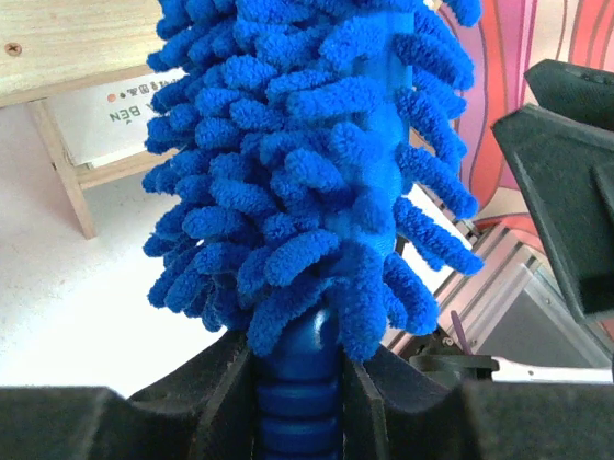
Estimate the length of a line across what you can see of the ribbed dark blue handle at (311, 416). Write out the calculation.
Actual size ≈ 2.0 cm
Opposite edges: (258, 416), (341, 416)
Size in pixels = 341 - 258 = 83 px
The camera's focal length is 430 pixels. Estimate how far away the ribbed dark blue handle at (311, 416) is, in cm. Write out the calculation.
Distance from the camera = focal length × actual size / size in pixels = 430 × 2.0 / 83 = 10.4 cm
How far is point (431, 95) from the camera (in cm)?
10.8
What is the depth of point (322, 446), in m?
0.101
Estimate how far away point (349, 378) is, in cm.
9.6
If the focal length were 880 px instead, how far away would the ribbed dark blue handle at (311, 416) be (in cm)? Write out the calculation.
Distance from the camera = focal length × actual size / size in pixels = 880 × 2.0 / 83 = 21.2 cm
